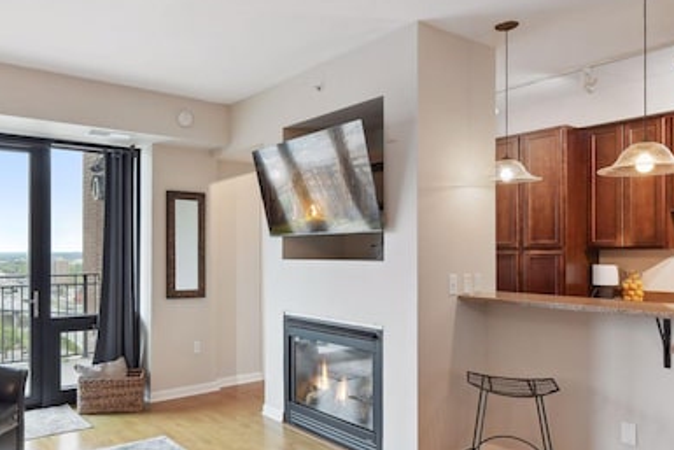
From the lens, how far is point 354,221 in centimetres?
370

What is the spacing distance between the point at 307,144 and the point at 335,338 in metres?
1.41

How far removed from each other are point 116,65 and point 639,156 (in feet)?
11.3

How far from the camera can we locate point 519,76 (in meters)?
4.63

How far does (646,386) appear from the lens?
3.11 metres

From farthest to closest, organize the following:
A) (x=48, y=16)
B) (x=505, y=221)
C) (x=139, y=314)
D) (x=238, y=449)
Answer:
(x=505, y=221), (x=139, y=314), (x=238, y=449), (x=48, y=16)

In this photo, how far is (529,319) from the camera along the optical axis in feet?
11.8

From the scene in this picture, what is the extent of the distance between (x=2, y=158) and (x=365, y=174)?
3.08 metres

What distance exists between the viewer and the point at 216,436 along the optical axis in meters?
3.82

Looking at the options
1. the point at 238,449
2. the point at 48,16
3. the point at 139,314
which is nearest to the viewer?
the point at 48,16

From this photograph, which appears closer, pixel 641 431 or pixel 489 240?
pixel 641 431

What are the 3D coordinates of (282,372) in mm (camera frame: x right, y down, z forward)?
(-456, 1208, 4271)

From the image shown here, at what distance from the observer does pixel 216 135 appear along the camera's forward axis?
495 centimetres

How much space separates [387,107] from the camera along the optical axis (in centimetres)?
358

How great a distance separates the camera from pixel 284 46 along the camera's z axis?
371 centimetres

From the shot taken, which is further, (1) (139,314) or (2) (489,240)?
(1) (139,314)

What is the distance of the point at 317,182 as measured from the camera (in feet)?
12.7

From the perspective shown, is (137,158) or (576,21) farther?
(137,158)

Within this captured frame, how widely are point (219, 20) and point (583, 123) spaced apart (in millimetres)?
3694

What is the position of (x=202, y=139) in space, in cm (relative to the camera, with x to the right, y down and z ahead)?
(-127, -79, 487)

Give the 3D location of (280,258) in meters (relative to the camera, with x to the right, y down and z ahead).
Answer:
(-0.48, 0.28, 4.39)

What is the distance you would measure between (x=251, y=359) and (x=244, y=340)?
244mm

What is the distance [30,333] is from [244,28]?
10.3 feet
